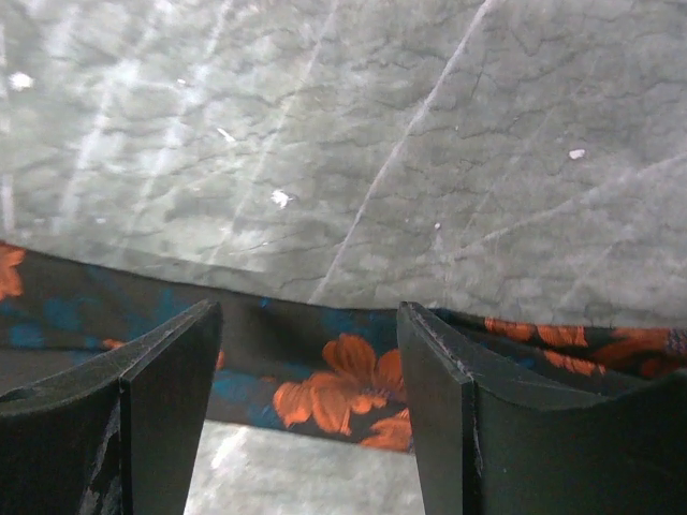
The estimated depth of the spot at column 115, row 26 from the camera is 16 centimetres.
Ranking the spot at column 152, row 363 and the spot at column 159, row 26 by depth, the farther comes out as the spot at column 159, row 26.
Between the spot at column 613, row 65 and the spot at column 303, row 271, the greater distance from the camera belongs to the spot at column 303, row 271.
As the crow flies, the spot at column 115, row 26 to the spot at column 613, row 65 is 17 centimetres.
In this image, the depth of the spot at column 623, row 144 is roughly 15 centimetres.
